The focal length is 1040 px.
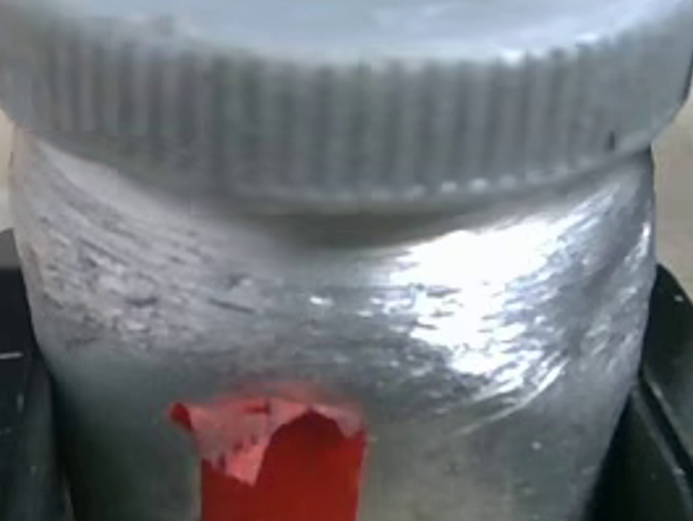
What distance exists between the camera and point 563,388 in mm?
65

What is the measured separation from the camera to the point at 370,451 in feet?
0.204

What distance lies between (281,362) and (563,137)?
2.0 cm

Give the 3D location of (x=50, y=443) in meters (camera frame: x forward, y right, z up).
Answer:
(0.069, -0.020, -0.012)

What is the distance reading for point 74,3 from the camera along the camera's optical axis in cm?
5.3

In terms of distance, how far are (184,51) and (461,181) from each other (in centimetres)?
1.6

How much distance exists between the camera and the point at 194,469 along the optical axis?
64 mm

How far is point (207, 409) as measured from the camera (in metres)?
0.061

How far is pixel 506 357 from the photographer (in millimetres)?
61

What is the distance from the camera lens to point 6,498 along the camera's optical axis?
0.196 feet

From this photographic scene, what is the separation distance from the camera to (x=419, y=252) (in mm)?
57

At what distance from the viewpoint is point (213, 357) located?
6.0 cm

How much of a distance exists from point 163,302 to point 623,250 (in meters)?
0.028

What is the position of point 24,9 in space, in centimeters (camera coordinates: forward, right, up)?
(5.4, -1.7, 1.4)

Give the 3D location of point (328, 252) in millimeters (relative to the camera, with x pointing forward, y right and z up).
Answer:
(56, -1, 0)

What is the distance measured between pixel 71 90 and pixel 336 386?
0.022 meters

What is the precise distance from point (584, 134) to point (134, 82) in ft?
0.078
